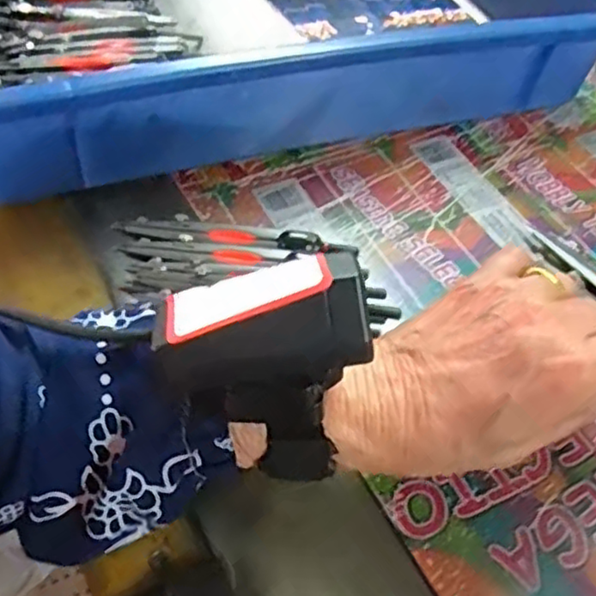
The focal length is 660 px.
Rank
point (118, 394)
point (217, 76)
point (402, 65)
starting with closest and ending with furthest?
point (118, 394), point (217, 76), point (402, 65)

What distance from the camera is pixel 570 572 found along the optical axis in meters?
0.272

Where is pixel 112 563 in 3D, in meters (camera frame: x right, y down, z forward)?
(-0.071, 0.101, 0.254)

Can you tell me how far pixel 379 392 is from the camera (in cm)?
24.0

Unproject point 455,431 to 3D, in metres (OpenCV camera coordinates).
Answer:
(0.055, 0.047, 0.235)

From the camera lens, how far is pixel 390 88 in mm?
402

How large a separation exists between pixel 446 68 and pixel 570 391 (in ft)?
0.802

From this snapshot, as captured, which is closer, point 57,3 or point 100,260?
point 100,260

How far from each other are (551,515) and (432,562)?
5.9 centimetres

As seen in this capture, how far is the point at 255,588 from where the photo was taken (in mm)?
254

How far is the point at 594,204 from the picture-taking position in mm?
415

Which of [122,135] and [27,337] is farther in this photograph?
[122,135]

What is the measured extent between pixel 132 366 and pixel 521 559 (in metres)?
0.174

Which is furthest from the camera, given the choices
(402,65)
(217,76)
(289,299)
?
(402,65)

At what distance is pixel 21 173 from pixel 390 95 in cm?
21.9

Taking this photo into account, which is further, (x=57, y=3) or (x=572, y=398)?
(x=57, y=3)

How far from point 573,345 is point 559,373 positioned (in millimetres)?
11

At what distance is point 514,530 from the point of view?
0.280 metres

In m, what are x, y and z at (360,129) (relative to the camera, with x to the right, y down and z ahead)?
(0.039, -0.108, 0.422)

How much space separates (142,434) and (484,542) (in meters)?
0.149

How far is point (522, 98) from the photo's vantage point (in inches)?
17.80

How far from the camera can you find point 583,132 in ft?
1.518

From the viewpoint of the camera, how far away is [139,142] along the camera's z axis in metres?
0.361
